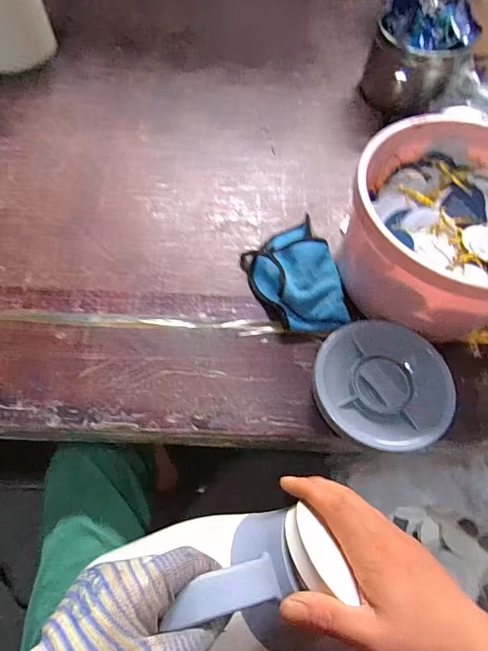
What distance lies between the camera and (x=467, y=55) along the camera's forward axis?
0.626 meters

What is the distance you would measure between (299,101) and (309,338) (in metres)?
0.424

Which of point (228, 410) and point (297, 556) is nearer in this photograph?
point (297, 556)

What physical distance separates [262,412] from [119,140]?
44.9 centimetres

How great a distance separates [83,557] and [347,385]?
0.329 m

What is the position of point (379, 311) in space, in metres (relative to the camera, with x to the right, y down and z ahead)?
(0.149, -0.014, 0.471)

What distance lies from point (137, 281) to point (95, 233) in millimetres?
92

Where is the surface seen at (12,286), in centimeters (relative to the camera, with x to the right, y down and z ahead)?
(-27.2, -4.5, 49.0)

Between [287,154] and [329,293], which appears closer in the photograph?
[329,293]

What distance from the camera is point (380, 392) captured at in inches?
16.78

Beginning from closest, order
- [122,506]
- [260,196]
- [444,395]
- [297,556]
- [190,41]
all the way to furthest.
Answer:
[297,556]
[444,395]
[122,506]
[260,196]
[190,41]

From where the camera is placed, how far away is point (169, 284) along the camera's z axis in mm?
505

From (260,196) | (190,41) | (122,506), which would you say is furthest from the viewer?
(190,41)

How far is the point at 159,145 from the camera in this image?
2.029 ft

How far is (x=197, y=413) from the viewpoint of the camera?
431 millimetres

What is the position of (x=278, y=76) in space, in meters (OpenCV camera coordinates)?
(0.056, -0.412, 0.723)

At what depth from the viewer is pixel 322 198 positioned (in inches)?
23.32

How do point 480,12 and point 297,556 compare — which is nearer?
point 297,556

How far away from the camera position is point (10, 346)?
0.449 meters

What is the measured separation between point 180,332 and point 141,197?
0.210 metres

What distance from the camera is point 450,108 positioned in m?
0.629

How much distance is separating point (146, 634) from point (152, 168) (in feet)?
1.789

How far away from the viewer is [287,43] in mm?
787
